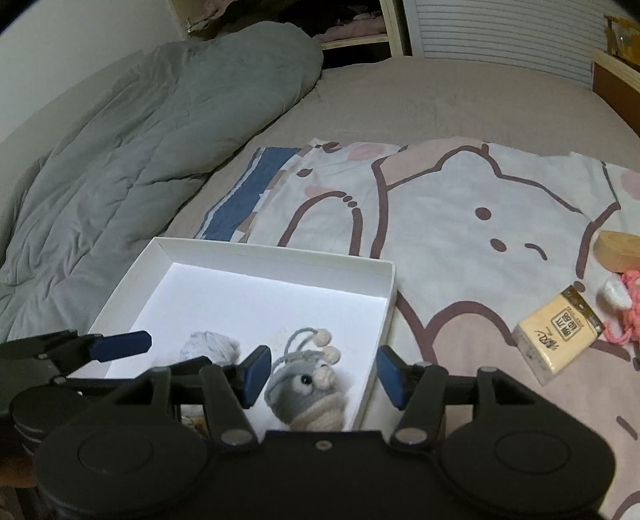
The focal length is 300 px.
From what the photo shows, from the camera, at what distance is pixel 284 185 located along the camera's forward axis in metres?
0.40

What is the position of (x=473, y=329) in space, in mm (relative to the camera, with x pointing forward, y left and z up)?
(226, -122, -42)

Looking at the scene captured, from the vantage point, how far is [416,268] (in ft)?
0.91

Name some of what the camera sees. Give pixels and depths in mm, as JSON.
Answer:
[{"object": "tissue pack", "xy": [558, 336], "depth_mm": 175}, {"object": "cartoon-print cloth", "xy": [460, 208], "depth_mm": 306}, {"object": "white open box", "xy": [276, 260], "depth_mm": 288}, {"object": "pale grey yarn ball", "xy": [210, 346], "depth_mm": 237}]

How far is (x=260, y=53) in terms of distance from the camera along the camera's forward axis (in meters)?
0.65

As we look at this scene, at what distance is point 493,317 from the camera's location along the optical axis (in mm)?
226

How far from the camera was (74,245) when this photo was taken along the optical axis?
337mm

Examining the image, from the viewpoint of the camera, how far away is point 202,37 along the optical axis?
0.84m

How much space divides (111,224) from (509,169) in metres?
0.60

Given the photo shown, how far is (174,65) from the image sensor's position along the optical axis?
25.24 inches

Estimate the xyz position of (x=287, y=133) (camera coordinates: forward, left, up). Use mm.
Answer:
(573, 82, 305)

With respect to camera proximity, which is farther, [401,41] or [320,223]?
[401,41]

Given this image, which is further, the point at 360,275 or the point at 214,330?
the point at 214,330

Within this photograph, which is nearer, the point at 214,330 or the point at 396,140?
the point at 214,330

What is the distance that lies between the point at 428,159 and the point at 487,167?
0.275 ft

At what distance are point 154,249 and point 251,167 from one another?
240 millimetres

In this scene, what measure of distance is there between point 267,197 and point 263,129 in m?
0.34

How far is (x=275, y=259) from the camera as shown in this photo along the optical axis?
28.7cm
